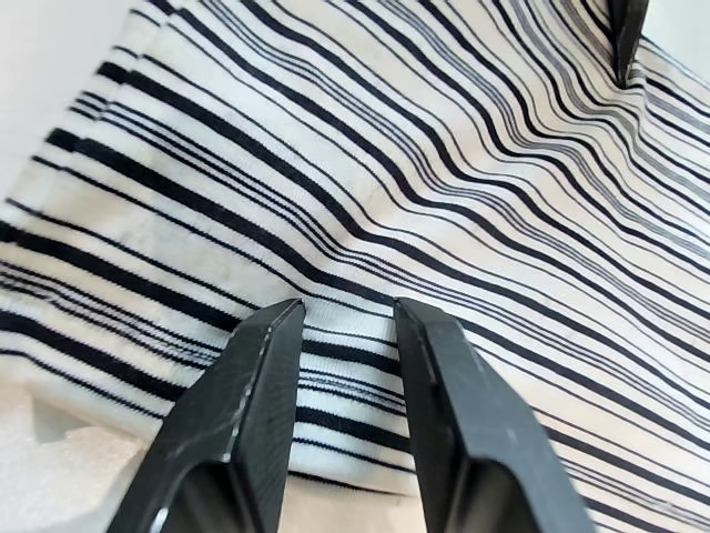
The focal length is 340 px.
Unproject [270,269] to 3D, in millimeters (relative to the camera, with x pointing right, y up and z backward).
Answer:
(-25, 5, -100)

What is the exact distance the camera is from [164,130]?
91 mm

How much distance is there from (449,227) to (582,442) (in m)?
0.090

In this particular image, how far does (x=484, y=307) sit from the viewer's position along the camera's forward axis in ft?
0.384

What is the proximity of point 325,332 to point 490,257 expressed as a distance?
66 mm

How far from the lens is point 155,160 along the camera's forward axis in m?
0.092

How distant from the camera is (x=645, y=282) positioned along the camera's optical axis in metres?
0.135

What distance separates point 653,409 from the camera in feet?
0.424

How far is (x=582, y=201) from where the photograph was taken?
0.136 meters

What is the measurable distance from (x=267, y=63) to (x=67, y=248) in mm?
75

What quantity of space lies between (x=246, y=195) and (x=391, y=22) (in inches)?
3.12

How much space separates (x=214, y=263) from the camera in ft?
0.312

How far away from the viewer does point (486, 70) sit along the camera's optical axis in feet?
0.424

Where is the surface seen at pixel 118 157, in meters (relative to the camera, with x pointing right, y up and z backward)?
(-0.061, 0.034, -0.088)

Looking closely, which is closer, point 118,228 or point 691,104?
point 118,228

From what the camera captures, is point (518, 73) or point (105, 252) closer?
point (105, 252)

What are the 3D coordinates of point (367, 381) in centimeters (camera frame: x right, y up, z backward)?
(0.4, -2.9, -10.3)

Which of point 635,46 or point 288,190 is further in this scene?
point 635,46

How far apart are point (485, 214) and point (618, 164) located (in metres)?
0.071

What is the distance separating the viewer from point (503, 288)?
0.121 m

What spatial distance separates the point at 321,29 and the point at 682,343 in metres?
0.184
